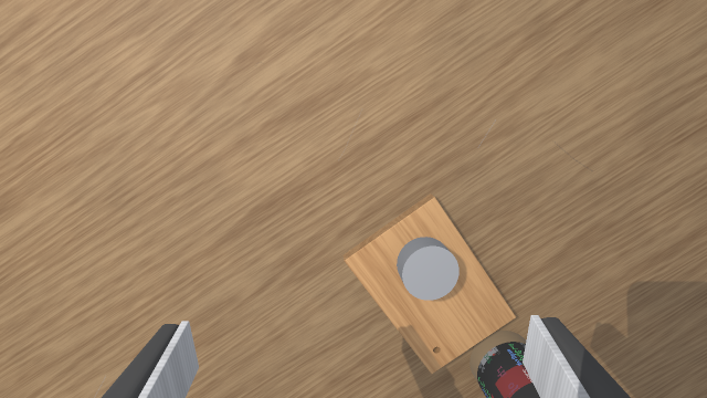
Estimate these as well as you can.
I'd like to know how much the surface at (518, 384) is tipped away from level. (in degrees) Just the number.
90
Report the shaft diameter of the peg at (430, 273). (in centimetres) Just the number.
4
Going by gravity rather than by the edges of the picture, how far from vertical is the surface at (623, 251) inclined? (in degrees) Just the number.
90
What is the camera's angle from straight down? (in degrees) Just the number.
13
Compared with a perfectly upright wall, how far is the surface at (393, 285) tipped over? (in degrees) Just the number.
90
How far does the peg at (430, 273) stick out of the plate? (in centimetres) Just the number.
2
